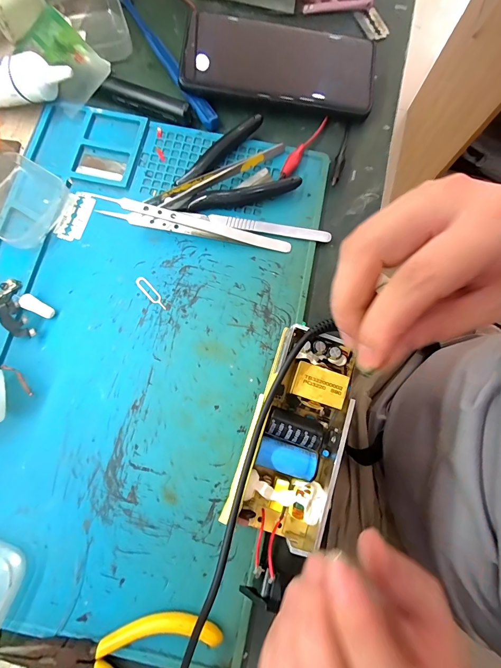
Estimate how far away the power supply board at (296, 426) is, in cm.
19.8
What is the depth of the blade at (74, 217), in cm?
24.1
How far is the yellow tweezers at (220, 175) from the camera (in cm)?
24.7
